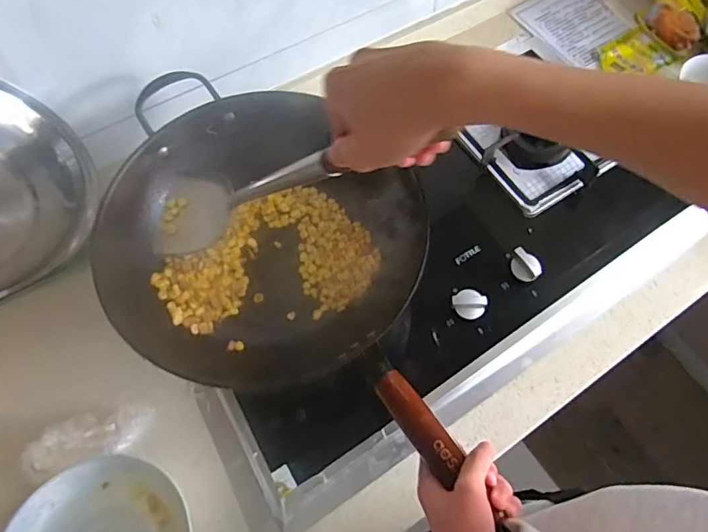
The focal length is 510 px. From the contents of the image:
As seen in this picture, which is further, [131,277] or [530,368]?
[530,368]

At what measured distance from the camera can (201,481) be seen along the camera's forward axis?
63.0 cm

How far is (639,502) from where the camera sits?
1.209 ft

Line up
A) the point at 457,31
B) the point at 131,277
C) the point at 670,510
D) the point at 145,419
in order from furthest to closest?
the point at 457,31, the point at 145,419, the point at 131,277, the point at 670,510

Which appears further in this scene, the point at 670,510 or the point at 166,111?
the point at 166,111

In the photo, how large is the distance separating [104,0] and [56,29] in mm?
58

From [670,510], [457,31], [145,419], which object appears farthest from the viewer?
[457,31]

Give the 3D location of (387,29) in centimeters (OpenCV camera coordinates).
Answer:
(5.6, -38.3, 79.3)

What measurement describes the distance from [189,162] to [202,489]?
0.386m

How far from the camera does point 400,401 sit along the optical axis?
47.0cm

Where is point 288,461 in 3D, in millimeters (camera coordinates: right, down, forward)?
(-72, 224, 623)

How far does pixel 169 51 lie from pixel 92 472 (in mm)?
502

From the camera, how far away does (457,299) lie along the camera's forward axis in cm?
64.9

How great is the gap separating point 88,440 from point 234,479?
0.543ft

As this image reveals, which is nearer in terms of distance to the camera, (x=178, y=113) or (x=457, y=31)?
(x=178, y=113)

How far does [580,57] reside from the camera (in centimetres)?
84.2

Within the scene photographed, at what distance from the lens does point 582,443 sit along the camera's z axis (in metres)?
1.325

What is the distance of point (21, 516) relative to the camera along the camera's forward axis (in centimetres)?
60.2

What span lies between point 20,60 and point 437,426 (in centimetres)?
56.5

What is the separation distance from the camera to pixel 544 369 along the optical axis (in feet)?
2.132

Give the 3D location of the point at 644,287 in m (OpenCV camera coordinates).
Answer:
(0.405, 0.030, 0.674)

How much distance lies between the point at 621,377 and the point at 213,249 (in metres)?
1.210

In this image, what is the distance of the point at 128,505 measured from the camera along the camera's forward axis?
61.5 cm
